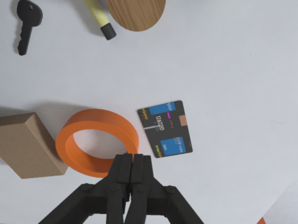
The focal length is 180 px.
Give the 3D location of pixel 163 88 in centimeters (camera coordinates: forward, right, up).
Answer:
(19.2, 1.6, 2.5)

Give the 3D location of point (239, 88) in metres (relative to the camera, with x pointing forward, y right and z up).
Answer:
(0.188, 0.096, 0.025)

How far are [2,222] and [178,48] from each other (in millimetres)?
507

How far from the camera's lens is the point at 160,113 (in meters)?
0.209

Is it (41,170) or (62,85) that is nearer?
(62,85)

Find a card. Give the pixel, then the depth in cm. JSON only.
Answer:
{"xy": [166, 129], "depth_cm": 22.2}

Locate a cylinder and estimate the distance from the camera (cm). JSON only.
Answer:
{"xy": [136, 10], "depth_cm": 11.1}

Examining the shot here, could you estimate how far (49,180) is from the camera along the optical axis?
29.6 centimetres

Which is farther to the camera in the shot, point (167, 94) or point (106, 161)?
point (106, 161)

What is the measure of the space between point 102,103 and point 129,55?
66 mm

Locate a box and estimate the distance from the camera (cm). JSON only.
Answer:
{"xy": [27, 146], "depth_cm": 22.1}

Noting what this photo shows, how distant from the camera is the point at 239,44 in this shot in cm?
16.3

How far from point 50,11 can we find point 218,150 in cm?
24.2

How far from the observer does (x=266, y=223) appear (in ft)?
5.734

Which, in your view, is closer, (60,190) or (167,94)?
(167,94)

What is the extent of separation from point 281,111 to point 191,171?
14.1 centimetres

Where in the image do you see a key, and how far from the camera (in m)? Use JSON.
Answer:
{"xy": [28, 22], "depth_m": 0.158}

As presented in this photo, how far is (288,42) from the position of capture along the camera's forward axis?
0.160 m

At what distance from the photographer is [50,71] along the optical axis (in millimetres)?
186

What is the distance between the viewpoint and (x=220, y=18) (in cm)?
15.2

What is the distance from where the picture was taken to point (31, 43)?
0.171 meters
